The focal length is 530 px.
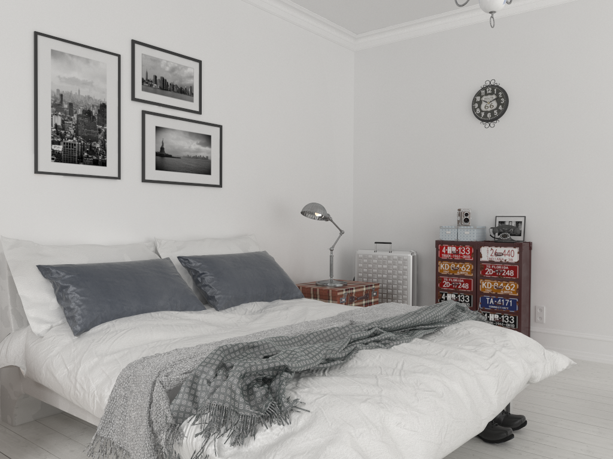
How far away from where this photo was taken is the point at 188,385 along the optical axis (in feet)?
6.04

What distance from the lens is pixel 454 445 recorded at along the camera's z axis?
1876 mm

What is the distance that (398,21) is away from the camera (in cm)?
510

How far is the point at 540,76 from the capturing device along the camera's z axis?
175 inches

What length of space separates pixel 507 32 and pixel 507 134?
0.88 metres

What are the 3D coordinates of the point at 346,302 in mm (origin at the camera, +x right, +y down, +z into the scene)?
(322, 594, 4299)

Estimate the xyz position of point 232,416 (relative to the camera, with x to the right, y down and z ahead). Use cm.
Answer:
(-24, 62, 174)

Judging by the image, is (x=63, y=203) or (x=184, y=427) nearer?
(x=184, y=427)

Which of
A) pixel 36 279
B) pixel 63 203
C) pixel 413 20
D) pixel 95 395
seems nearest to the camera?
pixel 95 395

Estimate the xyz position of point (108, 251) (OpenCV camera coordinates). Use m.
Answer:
(-1.17, 0.13, 3.12)

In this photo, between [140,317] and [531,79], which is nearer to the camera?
[140,317]

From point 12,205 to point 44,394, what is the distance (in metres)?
1.07

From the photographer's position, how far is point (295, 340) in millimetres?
2300

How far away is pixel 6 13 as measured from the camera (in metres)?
2.91

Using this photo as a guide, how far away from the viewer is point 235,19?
4256mm

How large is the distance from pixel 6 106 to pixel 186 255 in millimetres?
1358

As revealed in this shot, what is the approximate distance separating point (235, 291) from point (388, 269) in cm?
210

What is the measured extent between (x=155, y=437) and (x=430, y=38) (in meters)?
4.44

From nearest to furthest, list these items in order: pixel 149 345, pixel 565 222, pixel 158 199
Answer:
pixel 149 345
pixel 158 199
pixel 565 222

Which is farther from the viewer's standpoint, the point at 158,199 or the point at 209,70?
the point at 209,70

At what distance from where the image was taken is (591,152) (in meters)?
4.22

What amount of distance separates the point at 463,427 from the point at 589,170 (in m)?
3.08

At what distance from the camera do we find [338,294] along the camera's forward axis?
420 cm
